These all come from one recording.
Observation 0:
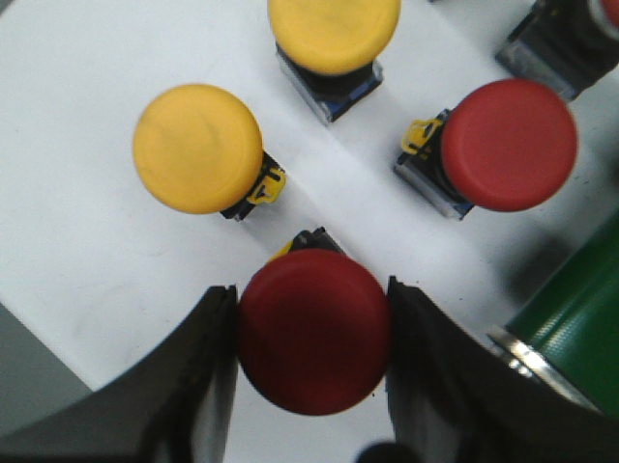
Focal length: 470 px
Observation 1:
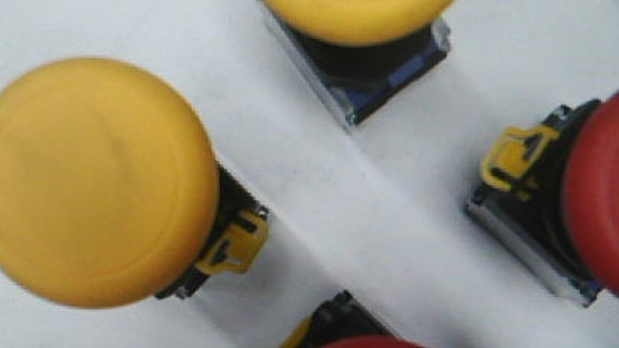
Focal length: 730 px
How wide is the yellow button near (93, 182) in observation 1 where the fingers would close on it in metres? 0.037 metres
